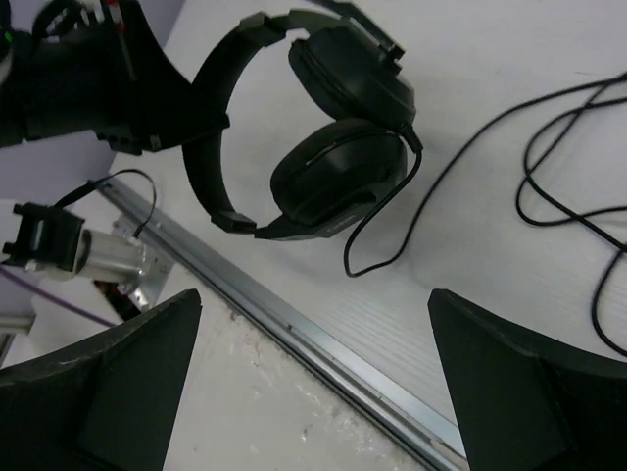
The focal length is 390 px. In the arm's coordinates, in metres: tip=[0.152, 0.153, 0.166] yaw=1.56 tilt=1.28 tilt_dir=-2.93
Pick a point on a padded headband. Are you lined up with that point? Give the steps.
Padded headband: pixel (258, 31)
Going straight down, the gripper lands at: (461, 337)
Error right in the image ≈ -0.073 m
Error up in the image ≈ 0.219 m
Image right, in the arm's axes = (cos(yaw), sin(yaw)) = (cos(1.56), sin(1.56)) = (0.011, 1.000)
Image up, in the arm's axes = (-sin(yaw), cos(yaw)) = (-1.000, 0.011)
Move = error right × image right + error up × image up = -0.073 × (0.011, 1.000) + 0.219 × (-1.000, 0.011) = (-0.220, -0.071) m
Target = tip + move = (0.152, 0.153) + (-0.220, -0.071) = (-0.068, 0.082) m
Distance to move = √((-0.220)² + (-0.071)²) = 0.231 m
Lined up (within 0.02 m)? 0.231 ≥ 0.02, so no
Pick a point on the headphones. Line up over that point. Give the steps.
Headphones: pixel (345, 172)
Going straight down, the gripper lands at: (461, 337)
Error right in the image ≈ -0.012 m
Error up in the image ≈ 0.082 m
Image right, in the arm's axes = (cos(yaw), sin(yaw)) = (cos(1.56), sin(1.56)) = (0.011, 1.000)
Image up, in the arm's axes = (-sin(yaw), cos(yaw)) = (-1.000, 0.011)
Move = error right × image right + error up × image up = -0.012 × (0.011, 1.000) + 0.082 × (-1.000, 0.011) = (-0.082, -0.011) m
Target = tip + move = (0.152, 0.153) + (-0.082, -0.011) = (0.070, 0.142) m
Distance to move = √((-0.082)² + (-0.011)²) = 0.083 m
Lined up before the move (within 0.02 m)? 0.083 ≥ 0.02, so no
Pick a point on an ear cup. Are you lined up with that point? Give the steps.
Ear cup: pixel (336, 66)
Going straight down, the gripper lands at: (461, 337)
Error right in the image ≈ -0.005 m
Error up in the image ≈ 0.144 m
Image right, in the arm's axes = (cos(yaw), sin(yaw)) = (cos(1.56), sin(1.56)) = (0.011, 1.000)
Image up, in the arm's axes = (-sin(yaw), cos(yaw)) = (-1.000, 0.011)
Move = error right × image right + error up × image up = -0.005 × (0.011, 1.000) + 0.144 × (-1.000, 0.011) = (-0.144, -0.003) m
Target = tip + move = (0.152, 0.153) + (-0.144, -0.003) = (0.008, 0.150) m
Distance to move = √((-0.144)² + (-0.003)²) = 0.144 m
Lined up (within 0.02 m)? 0.144 ≥ 0.02, so no
